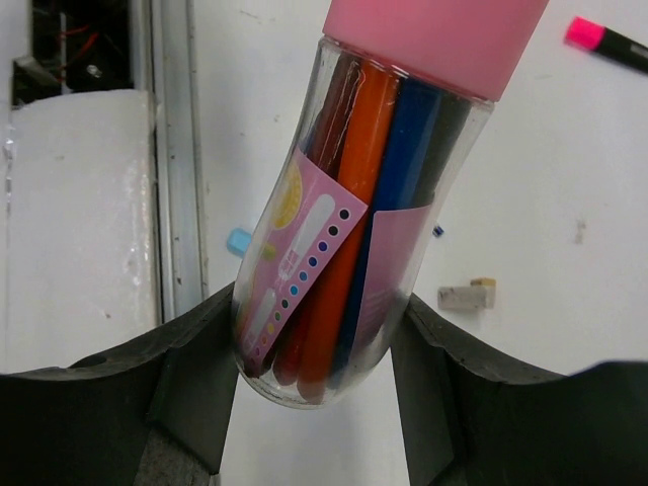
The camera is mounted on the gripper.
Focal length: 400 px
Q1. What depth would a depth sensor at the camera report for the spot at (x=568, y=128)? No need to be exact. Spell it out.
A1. forty-three centimetres

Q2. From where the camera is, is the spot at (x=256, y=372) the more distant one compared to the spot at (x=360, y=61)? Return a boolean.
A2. true

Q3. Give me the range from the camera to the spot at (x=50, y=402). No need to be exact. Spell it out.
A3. five centimetres

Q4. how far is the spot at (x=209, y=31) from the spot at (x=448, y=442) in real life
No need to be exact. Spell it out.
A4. forty-eight centimetres

